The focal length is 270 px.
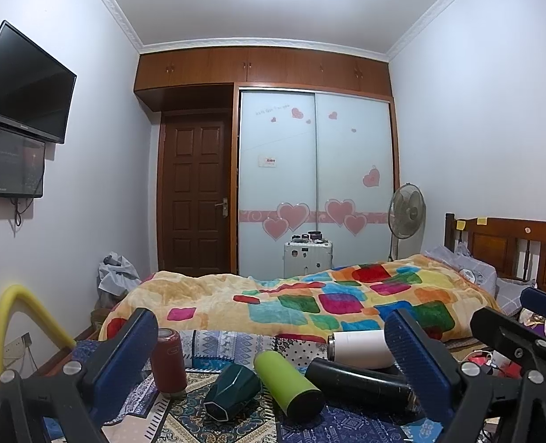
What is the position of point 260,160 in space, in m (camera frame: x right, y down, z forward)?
(-0.112, -0.539, 2.352)

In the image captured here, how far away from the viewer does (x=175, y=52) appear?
2.196 metres

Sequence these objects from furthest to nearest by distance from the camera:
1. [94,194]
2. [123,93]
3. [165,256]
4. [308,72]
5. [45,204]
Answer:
[165,256] → [308,72] → [123,93] → [94,194] → [45,204]

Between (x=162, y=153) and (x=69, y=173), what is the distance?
5.141ft

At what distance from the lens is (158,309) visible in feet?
2.671

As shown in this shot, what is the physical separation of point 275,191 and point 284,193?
0.083 meters

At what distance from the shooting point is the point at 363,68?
7.715 ft

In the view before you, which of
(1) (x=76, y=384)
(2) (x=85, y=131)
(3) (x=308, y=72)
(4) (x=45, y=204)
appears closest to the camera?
(1) (x=76, y=384)

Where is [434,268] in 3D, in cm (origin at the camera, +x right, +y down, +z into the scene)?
(82.7, 23.3, 120.3)

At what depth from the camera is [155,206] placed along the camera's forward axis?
284.9 centimetres

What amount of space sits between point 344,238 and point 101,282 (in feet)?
6.595

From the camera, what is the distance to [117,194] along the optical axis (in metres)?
2.064

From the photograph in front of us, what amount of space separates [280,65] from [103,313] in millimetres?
2550

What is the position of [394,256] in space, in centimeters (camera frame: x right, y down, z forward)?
(98.9, 28.1, 206.3)

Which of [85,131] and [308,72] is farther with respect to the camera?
[308,72]

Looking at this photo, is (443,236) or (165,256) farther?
(165,256)

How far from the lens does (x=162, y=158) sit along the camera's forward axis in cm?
284.5

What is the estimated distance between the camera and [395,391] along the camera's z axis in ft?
1.049

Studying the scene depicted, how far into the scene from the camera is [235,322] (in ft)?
2.432

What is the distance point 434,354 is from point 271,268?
2321 mm

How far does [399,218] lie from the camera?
1.884 meters

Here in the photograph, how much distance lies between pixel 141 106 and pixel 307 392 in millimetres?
2941

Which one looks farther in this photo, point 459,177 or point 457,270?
point 459,177
